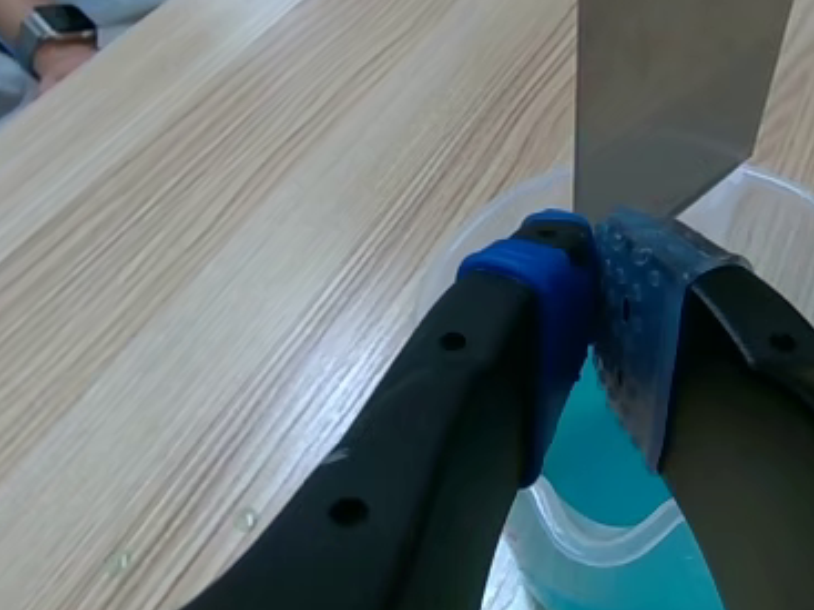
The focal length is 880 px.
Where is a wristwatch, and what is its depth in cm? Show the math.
Position in the image: (56, 23)
Edge pixels: (17, 52), (85, 15)
Size in pixels = sqrt((85 - 17)^2 + (52 - 15)^2) = 77 px
Physical size: about 6.2 cm
Depth = focal length * physical size / size in pixels = 880 * 6.2 / 77 = 70.9 cm
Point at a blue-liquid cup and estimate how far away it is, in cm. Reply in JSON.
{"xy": [593, 584], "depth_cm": 17.9}
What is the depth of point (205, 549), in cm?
23.7
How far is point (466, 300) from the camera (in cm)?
10.0
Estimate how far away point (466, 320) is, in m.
0.095
